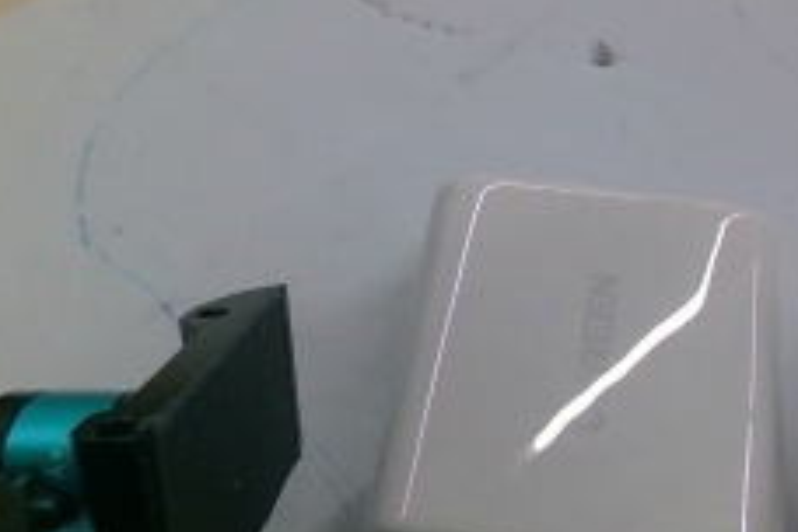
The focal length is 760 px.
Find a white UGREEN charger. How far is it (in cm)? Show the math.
Pixel: (579, 477)
Edges: (389, 437), (775, 477)
Size in the image = sqrt((775 - 389)**2 + (477 - 437)**2) = 388 px
Real size ~ 4.4 cm
Depth = focal length * real size / size in the image = 760 * 4.4 / 388 = 8.6 cm
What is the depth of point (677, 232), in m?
0.098
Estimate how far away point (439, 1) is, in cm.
15.5
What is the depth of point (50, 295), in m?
0.125
